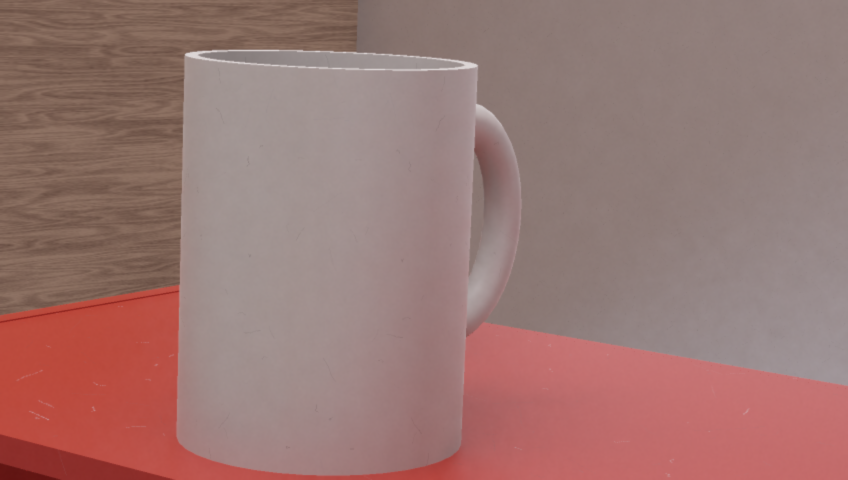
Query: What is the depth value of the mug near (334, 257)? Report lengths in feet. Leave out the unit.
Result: 1.4
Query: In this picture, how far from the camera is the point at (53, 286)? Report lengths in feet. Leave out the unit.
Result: 12.4
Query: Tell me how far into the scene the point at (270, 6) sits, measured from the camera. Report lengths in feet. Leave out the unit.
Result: 13.3
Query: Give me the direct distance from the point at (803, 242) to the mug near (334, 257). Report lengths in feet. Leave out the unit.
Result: 10.0
